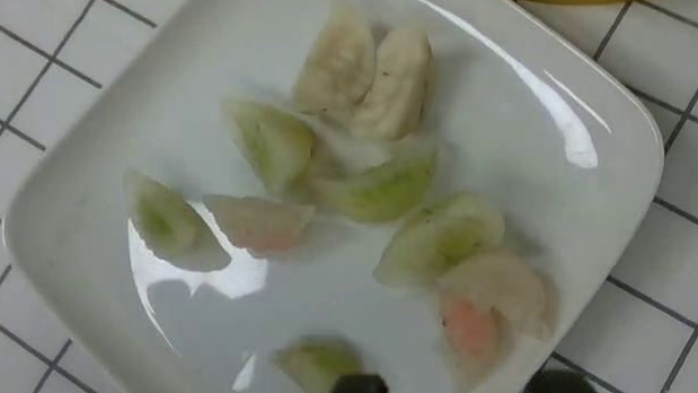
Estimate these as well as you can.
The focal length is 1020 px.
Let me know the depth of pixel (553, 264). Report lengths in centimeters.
43cm
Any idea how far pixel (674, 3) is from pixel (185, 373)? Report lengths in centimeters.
28cm
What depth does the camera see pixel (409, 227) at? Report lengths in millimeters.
439mm
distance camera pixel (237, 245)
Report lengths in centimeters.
46cm
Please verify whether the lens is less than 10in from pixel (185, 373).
No
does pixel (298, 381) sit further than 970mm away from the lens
No
